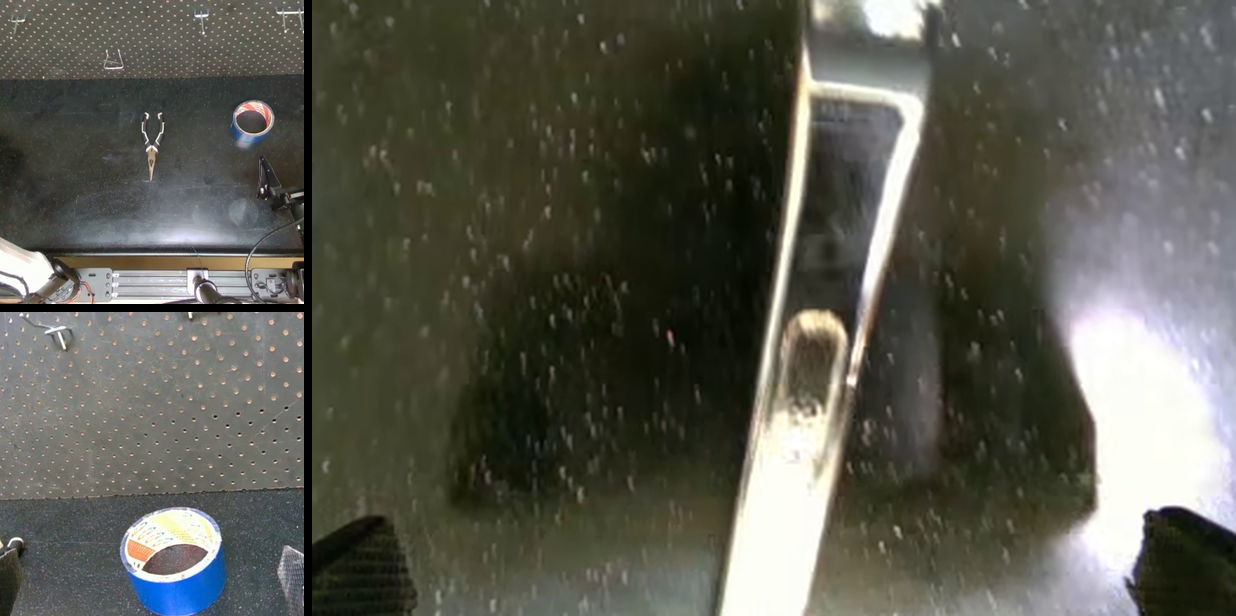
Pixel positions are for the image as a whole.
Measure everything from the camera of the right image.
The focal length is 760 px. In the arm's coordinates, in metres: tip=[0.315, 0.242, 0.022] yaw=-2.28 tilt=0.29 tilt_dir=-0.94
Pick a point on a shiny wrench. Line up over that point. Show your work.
Shiny wrench: at (816, 328)
Where the gripper would land: (755, 537)
Gap right in the image ≈ 0.008 m
Gap up in the image ≈ 0.029 m
Image right, in the arm's axes = (cos(yaw), sin(yaw)) = (cos(-2.28), sin(-2.28)) = (-0.651, -0.759)
Image up, in the arm's axes = (-sin(yaw), cos(yaw)) = (0.759, -0.651)
Move = gap right · image right + gap up · image up = 0.008 · (-0.651, -0.759) + 0.029 · (0.759, -0.651) = (0.017, -0.025) m
Target = tip + move = (0.315, 0.242) + (0.017, -0.025) = (0.332, 0.217) m
Distance to move = √(0.017² + (-0.025)²) = 0.030 m
Lined up already (within 0.02 m)? 0.030 ≥ 0.02, so no
